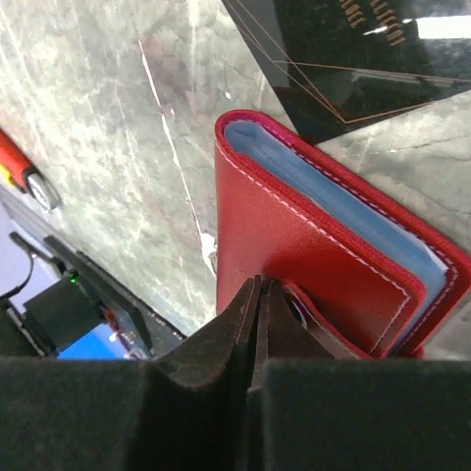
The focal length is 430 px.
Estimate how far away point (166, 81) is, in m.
0.149
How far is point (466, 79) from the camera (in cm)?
7.8
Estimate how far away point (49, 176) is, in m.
0.349
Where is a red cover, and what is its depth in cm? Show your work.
Position in the image: (282, 240)
Edge pixels: (217, 196), (426, 337)
Span in the image = √((426 − 217)² + (337 − 196)²) = 252 px
Physical span ≈ 7.3 cm
Depth = focal length × physical span ÷ span in the image = 430 × 7.3 ÷ 252 = 12.5 cm
